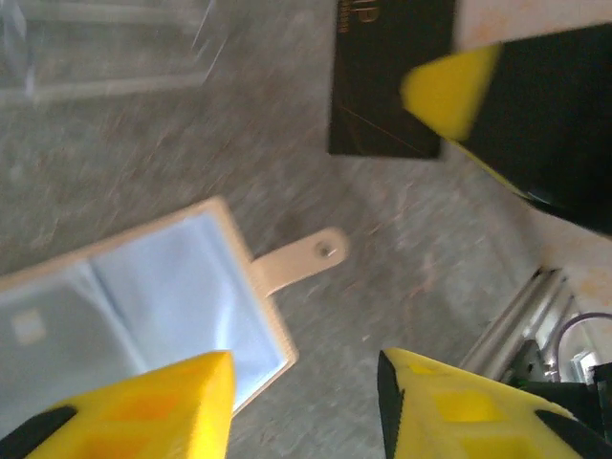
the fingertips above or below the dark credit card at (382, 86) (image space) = below
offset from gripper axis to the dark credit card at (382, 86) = right 3 centimeters, up 6 centimeters
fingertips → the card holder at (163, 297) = 11 centimeters
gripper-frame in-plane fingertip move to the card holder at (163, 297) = left 7 centimeters, down 3 centimeters
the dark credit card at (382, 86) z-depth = 17 centimeters
